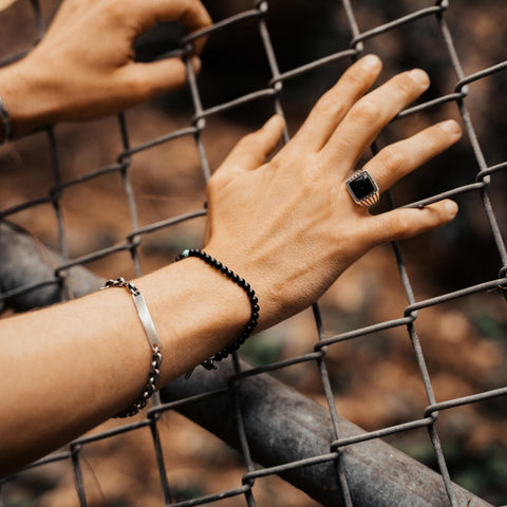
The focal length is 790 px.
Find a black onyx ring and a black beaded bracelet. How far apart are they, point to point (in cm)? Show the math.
Black onyx ring: pixel (363, 189), depth ≈ 48.2 cm
Black beaded bracelet: pixel (248, 294), depth ≈ 47.6 cm
Offset across the image ≈ 9.5 cm
Depth offset = 48.2 − 47.6 = 0.6 cm
Distance = √(offset across the image² + depth offset²) = √(9.5² + 0.6²) = 9.5 cm
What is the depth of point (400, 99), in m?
0.498
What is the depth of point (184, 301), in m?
0.471
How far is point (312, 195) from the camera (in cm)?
49.5
